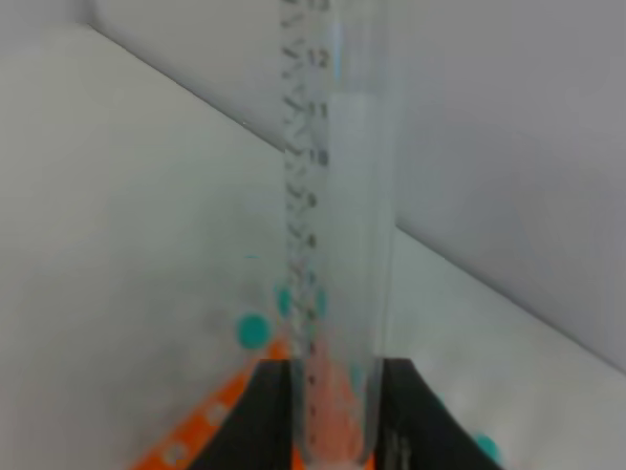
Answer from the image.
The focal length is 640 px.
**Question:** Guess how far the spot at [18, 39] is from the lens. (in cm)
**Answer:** Close to 74.1 centimetres.

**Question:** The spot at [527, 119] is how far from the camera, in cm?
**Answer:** Somewhere near 45.9 centimetres.

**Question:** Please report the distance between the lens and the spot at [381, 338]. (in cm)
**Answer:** 52.4 centimetres or so.

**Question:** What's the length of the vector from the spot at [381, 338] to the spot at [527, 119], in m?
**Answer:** They're about 0.204 metres apart.

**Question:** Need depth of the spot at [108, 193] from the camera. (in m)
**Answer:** 0.610 metres or so.

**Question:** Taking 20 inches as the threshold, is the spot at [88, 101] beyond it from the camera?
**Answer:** Yes

